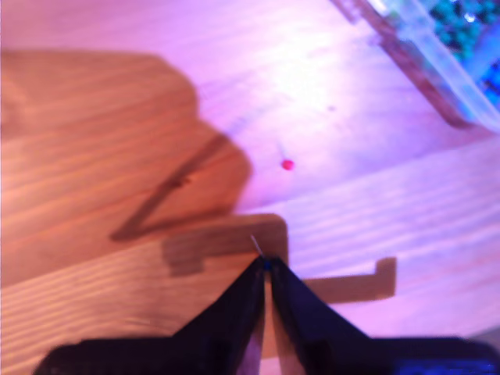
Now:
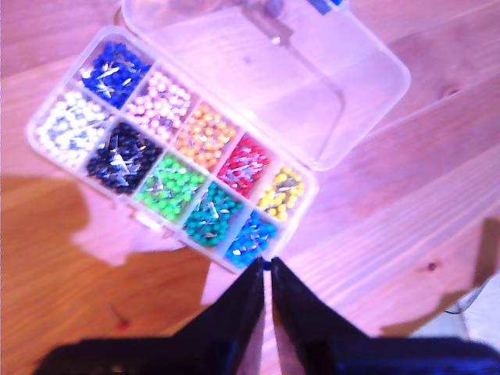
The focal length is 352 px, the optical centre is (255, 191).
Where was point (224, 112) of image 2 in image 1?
out of view
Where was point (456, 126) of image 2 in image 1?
out of view
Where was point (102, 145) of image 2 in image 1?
out of view
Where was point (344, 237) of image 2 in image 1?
out of view
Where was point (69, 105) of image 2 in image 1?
out of view
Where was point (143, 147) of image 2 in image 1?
out of view
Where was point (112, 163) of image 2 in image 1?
out of view
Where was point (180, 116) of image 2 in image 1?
out of view
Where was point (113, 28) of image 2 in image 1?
out of view
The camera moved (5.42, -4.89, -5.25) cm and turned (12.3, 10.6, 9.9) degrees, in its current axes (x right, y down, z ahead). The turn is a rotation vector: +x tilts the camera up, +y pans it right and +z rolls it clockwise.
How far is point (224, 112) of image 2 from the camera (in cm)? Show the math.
In image 1: out of view, so can't triangulate
Depth by eye ≈ 18.1 cm
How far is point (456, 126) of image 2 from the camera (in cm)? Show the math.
In image 1: out of view, so can't triangulate
Depth by eye ≈ 23.7 cm
